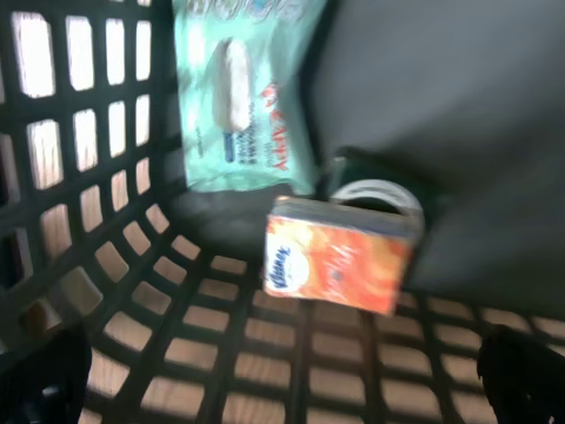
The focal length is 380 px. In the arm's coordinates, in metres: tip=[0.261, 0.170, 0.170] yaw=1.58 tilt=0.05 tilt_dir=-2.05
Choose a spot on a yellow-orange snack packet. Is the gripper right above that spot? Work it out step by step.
Yellow-orange snack packet: at (339, 246)
Spot straight below the gripper: (302, 179)
Gap right in the picture ≈ 0.020 m
Gap up in the picture ≈ -0.029 m
Picture right, in the arm's axes = (cos(yaw), sin(yaw)) = (cos(1.58), sin(1.58)) = (-0.009, 1.000)
Picture up, in the arm's axes = (-sin(yaw), cos(yaw)) = (-1.000, -0.009)
Move = gap right × picture right + gap up × picture up = 0.020 × (-0.009, 1.000) + (-0.029) × (-1.000, -0.009) = (0.029, 0.020) m
Target = tip + move = (0.261, 0.170) + (0.029, 0.020) = (0.290, 0.190) m
Length of the move = √(0.029² + 0.020²) = 0.035 m
Lined up (within 0.02 m)? 0.035 ≥ 0.02, so no
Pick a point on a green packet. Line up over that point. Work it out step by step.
Green packet: at (241, 37)
Spot straight below the gripper: (302, 179)
Gap right in the picture ≈ -0.029 m
Gap up in the picture ≈ 0.069 m
Picture right, in the arm's axes = (cos(yaw), sin(yaw)) = (cos(1.58), sin(1.58)) = (-0.009, 1.000)
Picture up, in the arm's axes = (-sin(yaw), cos(yaw)) = (-1.000, -0.009)
Move = gap right × picture right + gap up × picture up = -0.029 × (-0.009, 1.000) + 0.069 × (-1.000, -0.009) = (-0.069, -0.030) m
Target = tip + move = (0.261, 0.170) + (-0.069, -0.030) = (0.192, 0.140) m
Length of the move = √((-0.069)² + (-0.030)²) = 0.075 m
Lined up before the move (within 0.02 m)? 0.075 ≥ 0.02, so no
